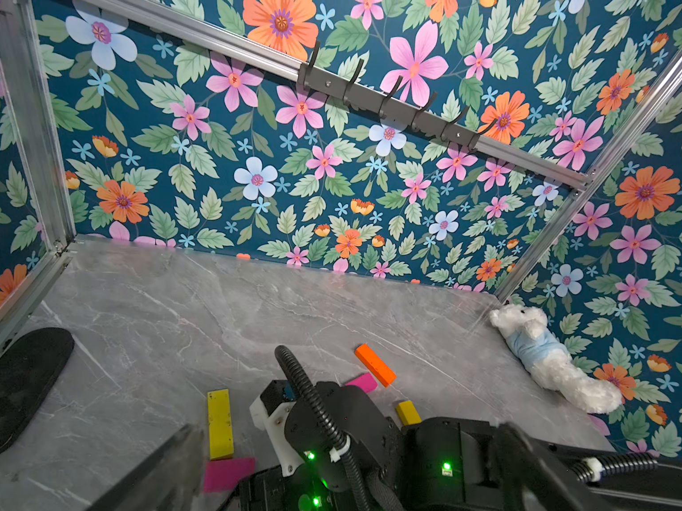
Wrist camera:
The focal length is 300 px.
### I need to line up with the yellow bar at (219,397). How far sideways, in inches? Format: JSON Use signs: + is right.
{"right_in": -7.8}

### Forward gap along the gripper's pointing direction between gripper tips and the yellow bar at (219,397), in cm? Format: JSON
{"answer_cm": 25.0}

